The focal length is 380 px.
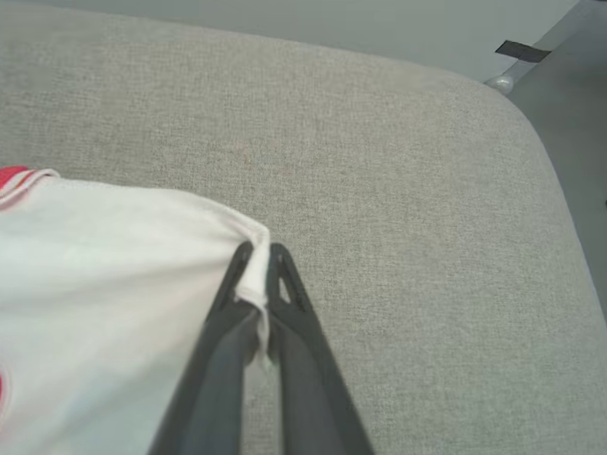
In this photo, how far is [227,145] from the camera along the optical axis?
8.38 inches

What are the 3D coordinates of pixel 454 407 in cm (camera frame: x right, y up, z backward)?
(7.6, -9.2, -20.5)

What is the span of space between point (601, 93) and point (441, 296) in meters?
1.16

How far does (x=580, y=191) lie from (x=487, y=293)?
812 mm

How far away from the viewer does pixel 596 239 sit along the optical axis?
2.747 ft

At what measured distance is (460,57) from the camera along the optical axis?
1.527ft

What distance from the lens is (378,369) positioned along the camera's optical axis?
0.645 feet

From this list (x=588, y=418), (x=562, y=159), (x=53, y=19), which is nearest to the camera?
(x=53, y=19)

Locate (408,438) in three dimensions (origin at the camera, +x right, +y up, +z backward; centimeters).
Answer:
(5.0, -10.1, -19.1)

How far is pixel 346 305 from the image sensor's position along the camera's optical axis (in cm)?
20.2

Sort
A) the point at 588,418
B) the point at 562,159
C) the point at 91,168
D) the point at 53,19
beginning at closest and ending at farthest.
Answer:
the point at 91,168, the point at 53,19, the point at 588,418, the point at 562,159

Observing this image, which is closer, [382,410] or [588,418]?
[382,410]

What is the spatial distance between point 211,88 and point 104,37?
0.07m

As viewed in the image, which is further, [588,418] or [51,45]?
[588,418]

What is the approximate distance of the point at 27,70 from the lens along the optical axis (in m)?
0.19

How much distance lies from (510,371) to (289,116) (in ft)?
0.64

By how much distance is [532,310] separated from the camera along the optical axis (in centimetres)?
24.8

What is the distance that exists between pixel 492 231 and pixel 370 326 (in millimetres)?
112

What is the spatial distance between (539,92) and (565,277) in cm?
90.3

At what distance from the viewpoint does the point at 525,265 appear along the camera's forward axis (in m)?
0.26

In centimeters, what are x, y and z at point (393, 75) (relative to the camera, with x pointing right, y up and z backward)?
(6.5, 11.3, -28.8)

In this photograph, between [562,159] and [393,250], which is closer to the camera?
[393,250]

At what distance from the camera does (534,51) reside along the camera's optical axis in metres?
0.46
